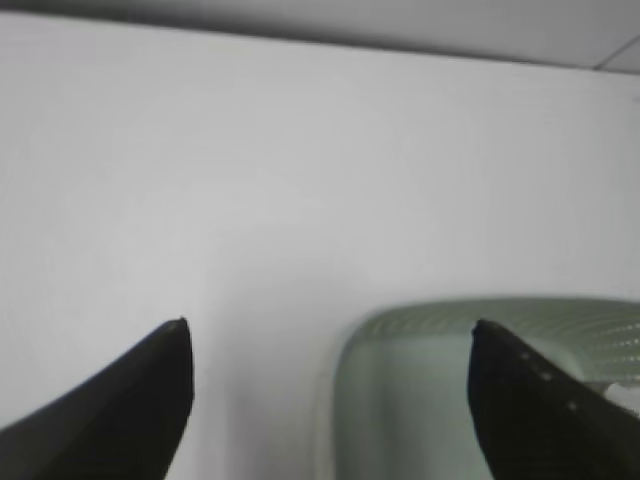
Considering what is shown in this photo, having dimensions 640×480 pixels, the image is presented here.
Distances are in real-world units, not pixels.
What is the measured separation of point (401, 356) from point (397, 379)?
1.5cm

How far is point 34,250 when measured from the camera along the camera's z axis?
0.287m

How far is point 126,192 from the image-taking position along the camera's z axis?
1.003ft

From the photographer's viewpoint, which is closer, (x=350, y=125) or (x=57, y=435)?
(x=57, y=435)

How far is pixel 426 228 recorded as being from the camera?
1.147 feet

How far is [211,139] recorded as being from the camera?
32.5cm

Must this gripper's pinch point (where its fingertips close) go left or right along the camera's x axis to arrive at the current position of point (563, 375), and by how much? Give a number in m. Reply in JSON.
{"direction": "right", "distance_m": 0.042}

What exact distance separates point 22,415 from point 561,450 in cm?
28.5

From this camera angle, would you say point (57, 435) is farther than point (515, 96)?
No

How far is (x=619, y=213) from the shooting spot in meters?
0.393

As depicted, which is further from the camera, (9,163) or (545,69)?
(545,69)

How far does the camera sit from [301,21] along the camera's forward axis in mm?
350

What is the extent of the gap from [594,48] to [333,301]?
30.8 centimetres

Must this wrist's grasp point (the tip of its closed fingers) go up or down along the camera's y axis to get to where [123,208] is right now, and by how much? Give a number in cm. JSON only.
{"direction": "up", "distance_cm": 4.1}

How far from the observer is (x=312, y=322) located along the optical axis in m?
0.316

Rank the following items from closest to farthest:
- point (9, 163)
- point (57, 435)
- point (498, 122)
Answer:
1. point (57, 435)
2. point (9, 163)
3. point (498, 122)

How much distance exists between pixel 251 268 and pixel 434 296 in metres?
0.127

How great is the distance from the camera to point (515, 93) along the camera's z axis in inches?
15.48

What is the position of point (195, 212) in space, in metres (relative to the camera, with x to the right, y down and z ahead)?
(-0.079, -0.007, 0.313)

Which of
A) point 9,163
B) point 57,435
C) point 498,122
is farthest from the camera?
point 498,122

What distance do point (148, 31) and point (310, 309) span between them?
212 mm

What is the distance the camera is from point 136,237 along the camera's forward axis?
0.302 meters

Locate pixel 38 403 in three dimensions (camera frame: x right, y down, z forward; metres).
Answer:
(-0.155, 0.099, 0.273)

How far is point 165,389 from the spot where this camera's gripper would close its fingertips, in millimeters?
39

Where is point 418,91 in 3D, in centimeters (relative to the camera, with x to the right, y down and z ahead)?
(7.4, -10.0, 37.2)

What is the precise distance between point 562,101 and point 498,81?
5.8cm

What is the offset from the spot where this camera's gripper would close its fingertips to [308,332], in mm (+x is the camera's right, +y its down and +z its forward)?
(-10, 38, 194)
